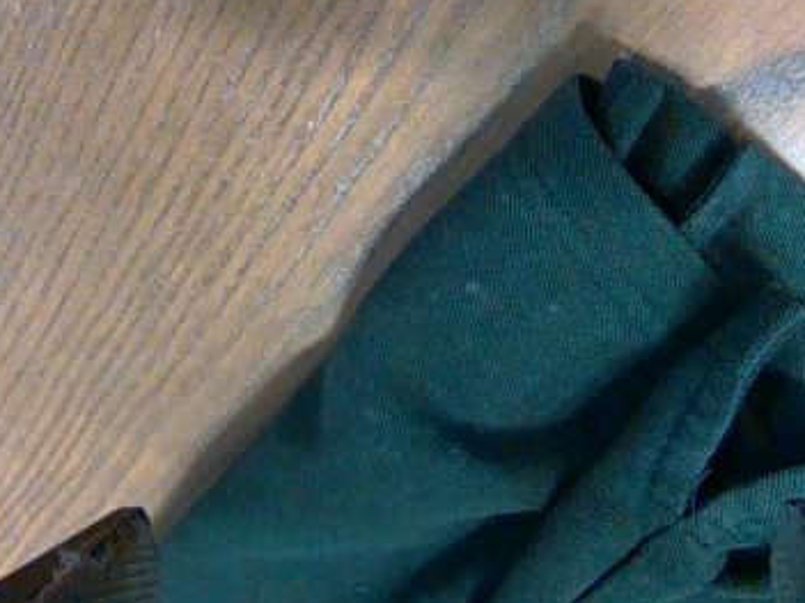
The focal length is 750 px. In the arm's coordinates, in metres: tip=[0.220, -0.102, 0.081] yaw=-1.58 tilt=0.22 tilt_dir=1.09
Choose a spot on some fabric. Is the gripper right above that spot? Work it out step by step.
Fabric: at (645, 356)
Where the gripper would land: (524, 351)
Error right in the image ≈ 0.025 m
Error up in the image ≈ 0.000 m
Image right, in the arm's axes = (cos(yaw), sin(yaw)) = (cos(-1.58), sin(-1.58)) = (-0.009, -1.000)
Image up, in the arm's axes = (-sin(yaw), cos(yaw)) = (1.000, -0.009)
Move = error right * image right + error up * image up = 0.025 * (-0.009, -1.000) + 0.000 * (1.000, -0.009) = (0.000, -0.025) m
Goal = tip + move = (0.220, -0.102) + (0.000, -0.025) = (0.220, -0.127) m
Distance to move = sqrt(0.000^2 + (-0.025)^2) = 0.025 m
Lined up (within 0.02 m)? 0.025 >= 0.02, so no
